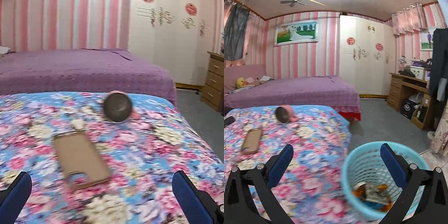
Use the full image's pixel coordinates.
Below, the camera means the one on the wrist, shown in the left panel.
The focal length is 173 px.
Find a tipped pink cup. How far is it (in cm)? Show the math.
Location: (118, 109)
Endpoints: (102, 107), (133, 107)
Apparent size = 133 - 102 = 31 px
True size ≈ 7.7 cm
Distance from the camera = focal length · true size / apparent size = 173 · 7.7 / 31 = 43.0 cm
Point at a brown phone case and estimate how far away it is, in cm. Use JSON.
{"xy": [81, 159], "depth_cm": 30.0}
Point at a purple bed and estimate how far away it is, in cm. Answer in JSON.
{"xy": [51, 73], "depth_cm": 103.9}
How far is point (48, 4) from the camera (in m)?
2.298
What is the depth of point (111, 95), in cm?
41.6
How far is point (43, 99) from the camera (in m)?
0.509
